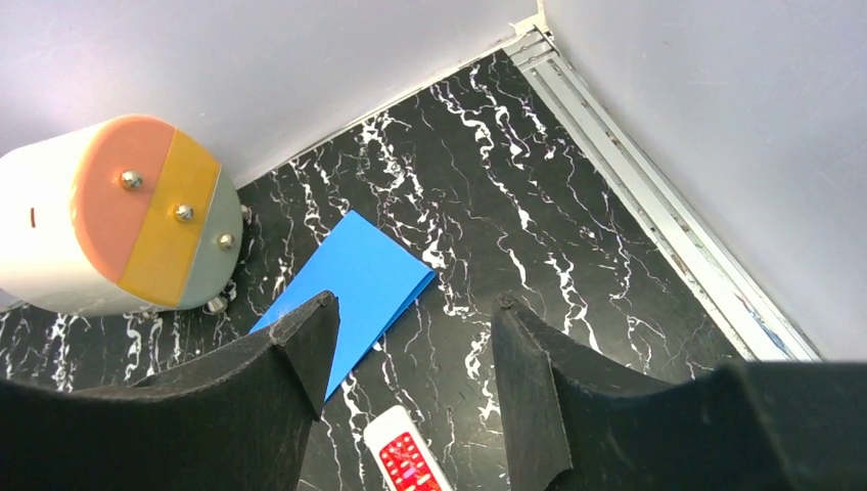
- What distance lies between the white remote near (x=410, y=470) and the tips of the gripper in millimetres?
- Around 370 mm.
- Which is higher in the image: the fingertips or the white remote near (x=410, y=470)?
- The fingertips.
